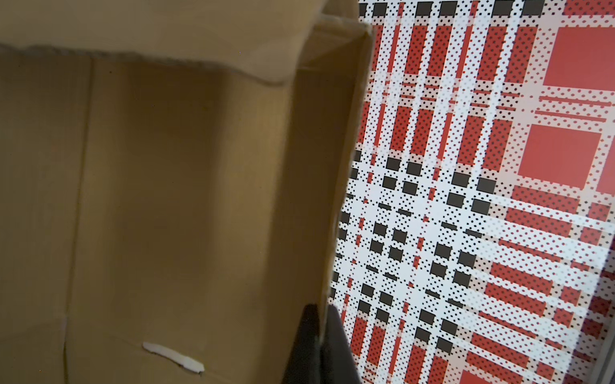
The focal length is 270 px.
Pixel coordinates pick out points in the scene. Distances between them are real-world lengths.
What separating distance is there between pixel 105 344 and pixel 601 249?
1.695 ft

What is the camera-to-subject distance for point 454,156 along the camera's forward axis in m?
0.401

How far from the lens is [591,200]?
1.100 ft

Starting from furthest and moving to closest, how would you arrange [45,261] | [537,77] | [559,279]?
[559,279] > [537,77] > [45,261]

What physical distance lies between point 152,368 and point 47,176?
109 mm

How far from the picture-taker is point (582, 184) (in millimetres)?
336

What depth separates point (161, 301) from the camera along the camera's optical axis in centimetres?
15.0

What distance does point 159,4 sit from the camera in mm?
61

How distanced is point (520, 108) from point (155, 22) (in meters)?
0.443

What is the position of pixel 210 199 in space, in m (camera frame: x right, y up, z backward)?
(-0.048, -0.003, -0.136)

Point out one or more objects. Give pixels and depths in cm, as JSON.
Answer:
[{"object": "upright wall", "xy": [194, 183], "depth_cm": 13.8}]

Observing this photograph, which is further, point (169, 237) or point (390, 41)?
point (390, 41)

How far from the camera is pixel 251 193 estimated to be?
0.426ft

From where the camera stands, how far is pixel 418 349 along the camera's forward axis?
0.471 metres

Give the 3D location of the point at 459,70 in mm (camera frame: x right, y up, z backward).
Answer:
(223, 167, -377)

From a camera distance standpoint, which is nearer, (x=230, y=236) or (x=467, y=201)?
(x=230, y=236)

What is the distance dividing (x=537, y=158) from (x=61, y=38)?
46.8 cm

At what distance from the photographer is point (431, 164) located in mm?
418
